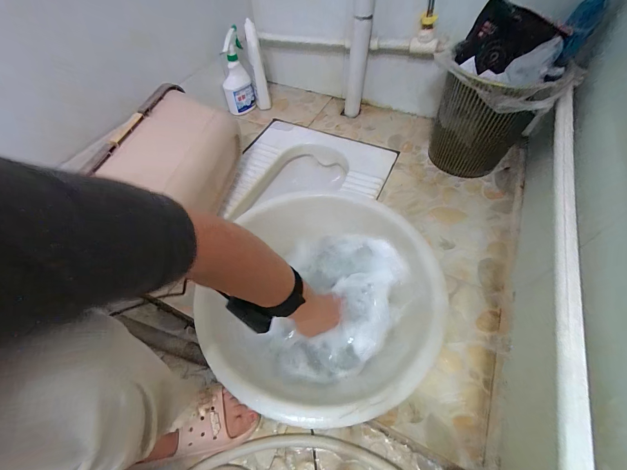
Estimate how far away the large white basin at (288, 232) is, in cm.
46.3
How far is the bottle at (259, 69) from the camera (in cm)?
85.8
